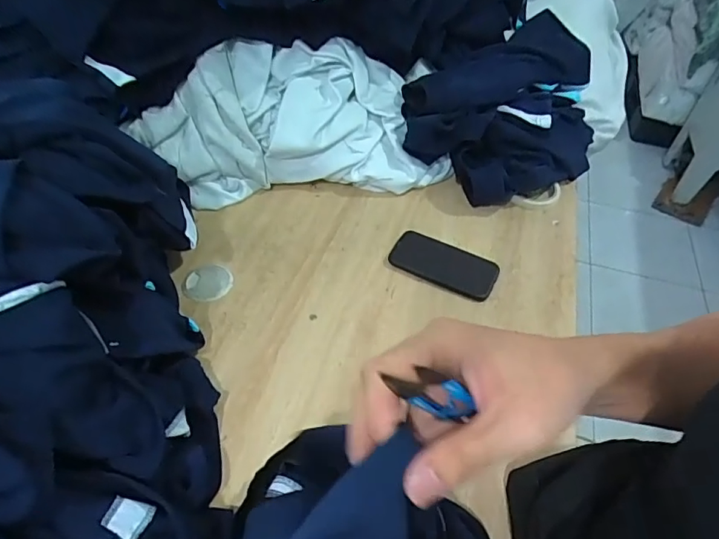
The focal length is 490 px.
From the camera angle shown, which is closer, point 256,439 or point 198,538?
point 198,538

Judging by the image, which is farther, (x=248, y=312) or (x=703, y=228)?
(x=703, y=228)

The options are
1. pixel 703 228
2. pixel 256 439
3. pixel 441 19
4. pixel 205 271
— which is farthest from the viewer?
pixel 703 228

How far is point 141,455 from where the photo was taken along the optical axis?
16.75 inches

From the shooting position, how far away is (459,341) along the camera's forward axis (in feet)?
0.86

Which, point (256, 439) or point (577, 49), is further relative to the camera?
point (577, 49)

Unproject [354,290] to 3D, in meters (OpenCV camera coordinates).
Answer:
(-0.007, 0.030, 0.688)

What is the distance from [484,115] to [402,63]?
186mm

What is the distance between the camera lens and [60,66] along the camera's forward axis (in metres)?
0.75

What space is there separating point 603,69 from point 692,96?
4.980 ft

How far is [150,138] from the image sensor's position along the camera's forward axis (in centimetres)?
80.0

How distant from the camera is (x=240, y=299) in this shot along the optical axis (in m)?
0.67

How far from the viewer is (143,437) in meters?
0.44

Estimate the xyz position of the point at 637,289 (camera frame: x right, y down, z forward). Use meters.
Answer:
(1.059, 0.077, 1.852)

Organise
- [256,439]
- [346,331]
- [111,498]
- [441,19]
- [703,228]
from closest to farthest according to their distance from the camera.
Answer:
1. [111,498]
2. [256,439]
3. [346,331]
4. [441,19]
5. [703,228]

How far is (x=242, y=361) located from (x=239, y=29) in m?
0.52

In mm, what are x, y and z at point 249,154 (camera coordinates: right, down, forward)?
(-180, -188, 794)

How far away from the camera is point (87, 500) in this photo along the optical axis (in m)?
0.39

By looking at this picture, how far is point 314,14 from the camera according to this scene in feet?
2.45

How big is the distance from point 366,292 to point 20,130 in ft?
1.43

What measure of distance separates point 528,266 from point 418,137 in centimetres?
27.0

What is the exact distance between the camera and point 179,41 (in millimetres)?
775

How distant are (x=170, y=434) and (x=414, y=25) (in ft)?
2.31
